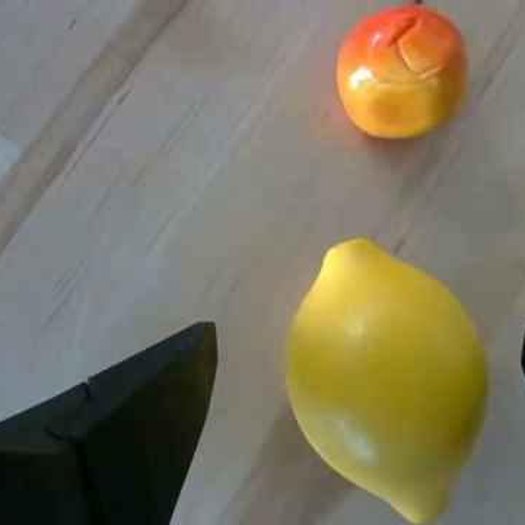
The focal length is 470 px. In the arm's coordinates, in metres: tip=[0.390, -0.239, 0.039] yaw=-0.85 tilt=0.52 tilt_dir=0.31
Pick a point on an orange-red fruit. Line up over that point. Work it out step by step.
Orange-red fruit: pixel (401, 70)
Where the gripper would land: (367, 349)
Gap right in the image ≈ 0.006 m
Gap up in the image ≈ 0.063 m
Image right, in the arm's axes = (cos(yaw), sin(yaw)) = (cos(-0.85), sin(-0.85)) = (0.660, -0.751)
Image up, in the arm's axes = (-sin(yaw), cos(yaw)) = (0.751, 0.660)
Move = gap right * image right + gap up * image up = 0.006 * (0.660, -0.751) + 0.063 * (0.751, 0.660) = (0.051, 0.037) m
Target = tip + move = (0.390, -0.239) + (0.051, 0.037) = (0.441, -0.202) m
Length of the move = sqrt(0.051^2 + 0.037^2) = 0.063 m
Lined up already (within 0.02 m)? 0.063 >= 0.02, so no
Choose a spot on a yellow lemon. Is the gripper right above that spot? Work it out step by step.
Yellow lemon: pixel (387, 379)
Where the gripper would land: (367, 349)
Gap right in the image ≈ -0.002 m
Gap up in the image ≈ -0.005 m
Image right, in the arm's axes = (cos(yaw), sin(yaw)) = (cos(-0.85), sin(-0.85)) = (0.660, -0.751)
Image up, in the arm's axes = (-sin(yaw), cos(yaw)) = (0.751, 0.660)
Move = gap right * image right + gap up * image up = -0.002 * (0.660, -0.751) + (-0.005) * (0.751, 0.660) = (-0.005, -0.002) m
Target = tip + move = (0.390, -0.239) + (-0.005, -0.002) = (0.385, -0.241) m
Length of the move = sqrt((-0.005)^2 + (-0.002)^2) = 0.005 m
Lined up (within 0.02 m)? 0.005 < 0.02, so yes
